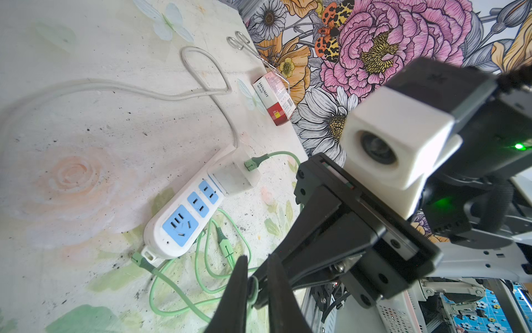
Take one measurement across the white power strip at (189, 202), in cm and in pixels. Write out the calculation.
True size ≈ 5.3 cm
Edges: (178, 192), (208, 221)
Size in the image = √((208 - 178)² + (221 - 192)²) = 42 px
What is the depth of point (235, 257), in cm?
30.1
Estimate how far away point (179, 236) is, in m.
0.218
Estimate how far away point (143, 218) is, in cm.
22.3
